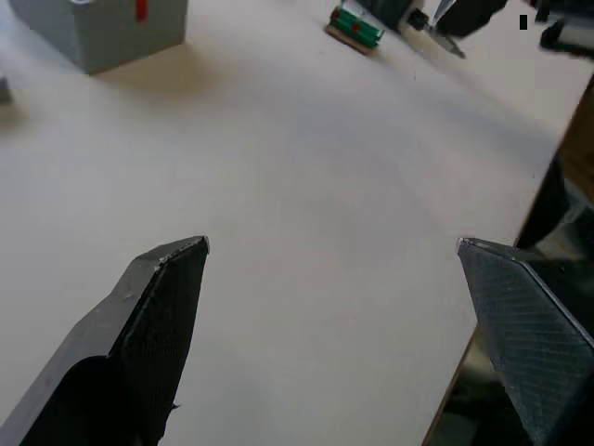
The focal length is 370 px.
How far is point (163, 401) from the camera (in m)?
0.072
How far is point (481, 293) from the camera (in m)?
0.091
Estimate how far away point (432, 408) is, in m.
0.166
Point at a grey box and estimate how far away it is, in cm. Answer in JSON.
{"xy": [102, 34], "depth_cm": 20.0}
